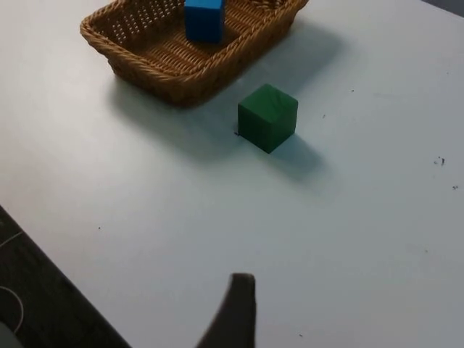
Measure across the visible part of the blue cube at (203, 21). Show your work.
Real size ~ 5.3 cm
Edges: (185, 21), (223, 21)
Apparent size = 223 - 185 = 38 px
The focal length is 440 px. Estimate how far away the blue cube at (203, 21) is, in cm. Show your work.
Distance = focal length * real size / apparent size = 440 * 5.3 / 38 = 61.4 cm
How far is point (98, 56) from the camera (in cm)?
63.3
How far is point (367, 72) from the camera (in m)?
0.61
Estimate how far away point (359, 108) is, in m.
0.57
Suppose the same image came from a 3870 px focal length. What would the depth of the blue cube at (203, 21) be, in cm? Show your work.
Distance = focal length * real size / apparent size = 3870 * 5.3 / 38 = 539.8 cm
